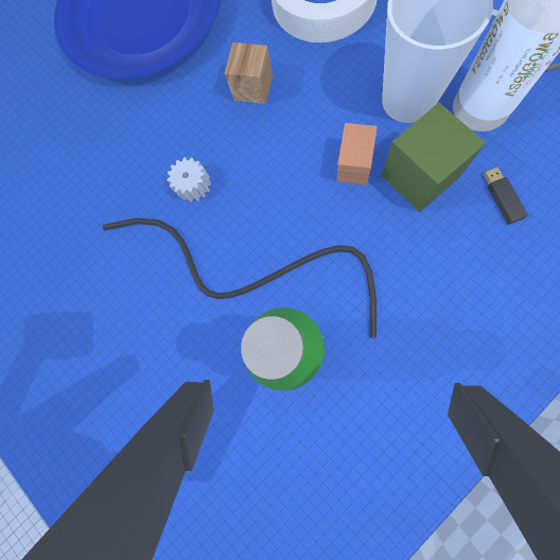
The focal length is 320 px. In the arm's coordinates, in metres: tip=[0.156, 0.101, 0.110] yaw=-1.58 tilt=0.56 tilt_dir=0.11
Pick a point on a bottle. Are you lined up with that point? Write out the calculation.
Bottle: pixel (283, 349)
Where the gripper would land: (327, 369)
Gap right in the picture ~ -0.022 m
Gap up in the picture ~ 0.016 m
Picture right, in the arm's axes = (cos(yaw), sin(yaw)) = (cos(-1.58), sin(-1.58)) = (-0.009, -1.000)
Picture up, in the arm's axes = (-sin(yaw), cos(yaw)) = (1.000, -0.009)
Move = gap right * picture right + gap up * picture up = -0.022 * (-0.009, -1.000) + 0.016 * (1.000, -0.009) = (0.016, 0.022) m
Target = tip + move = (0.156, 0.101) + (0.016, 0.022) = (0.172, 0.123) m
Length of the move = sqrt(0.016**2 + 0.022**2) = 0.027 m
Lined up (within 0.02 m)? 0.027 >= 0.02, so no
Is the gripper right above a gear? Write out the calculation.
Gear: pixel (189, 179)
Where the gripper would land: (327, 369)
Gap right in the picture ~ -0.132 m
Gap up in the picture ~ 0.176 m
Picture right, in the arm's axes = (cos(yaw), sin(yaw)) = (cos(-1.58), sin(-1.58)) = (-0.009, -1.000)
Picture up, in the arm's axes = (-sin(yaw), cos(yaw)) = (1.000, -0.009)
Move = gap right * picture right + gap up * picture up = -0.132 * (-0.009, -1.000) + 0.176 * (1.000, -0.009) = (0.177, 0.130) m
Target = tip + move = (0.156, 0.101) + (0.177, 0.130) = (0.333, 0.231) m
Length of the move = sqrt(0.177**2 + 0.130**2) = 0.220 m
Lined up (within 0.02 m)? 0.220 >= 0.02, so no
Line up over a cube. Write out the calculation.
Cube: pixel (431, 156)
Where the gripper would land: (327, 369)
Gap right in the picture ~ 0.081 m
Gap up in the picture ~ 0.169 m
Picture right, in the arm's axes = (cos(yaw), sin(yaw)) = (cos(-1.58), sin(-1.58)) = (-0.009, -1.000)
Picture up, in the arm's axes = (-sin(yaw), cos(yaw)) = (1.000, -0.009)
Move = gap right * picture right + gap up * picture up = 0.081 * (-0.009, -1.000) + 0.169 * (1.000, -0.009) = (0.168, -0.083) m
Target = tip + move = (0.156, 0.101) + (0.168, -0.083) = (0.324, 0.018) m
Length of the move = sqrt(0.168**2 + (-0.083)**2) = 0.187 m
Lined up before the move (within 0.02 m)? 0.187 >= 0.02, so no
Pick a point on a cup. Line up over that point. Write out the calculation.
Cup: pixel (422, 64)
Where the gripper would land: (327, 369)
Gap right in the picture ~ 0.072 m
Gap up in the picture ~ 0.231 m
Picture right, in the arm's axes = (cos(yaw), sin(yaw)) = (cos(-1.58), sin(-1.58)) = (-0.009, -1.000)
Picture up, in the arm's axes = (-sin(yaw), cos(yaw)) = (1.000, -0.009)
Move = gap right * picture right + gap up * picture up = 0.072 * (-0.009, -1.000) + 0.231 * (1.000, -0.009) = (0.230, -0.074) m
Target = tip + move = (0.156, 0.101) + (0.230, -0.074) = (0.386, 0.027) m
Length of the move = sqrt(0.230**2 + (-0.074)**2) = 0.242 m
Lined up before the move (within 0.02 m)? 0.242 >= 0.02, so no
